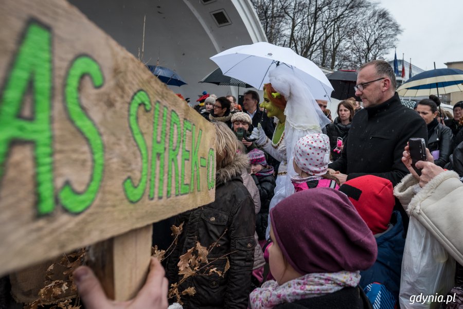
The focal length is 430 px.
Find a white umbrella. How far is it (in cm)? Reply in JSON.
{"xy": [268, 60], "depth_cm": 339.5}
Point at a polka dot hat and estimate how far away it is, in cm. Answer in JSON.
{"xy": [313, 153], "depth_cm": 179.6}
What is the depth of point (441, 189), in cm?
143.4
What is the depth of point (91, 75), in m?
0.713
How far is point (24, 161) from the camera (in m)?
0.656
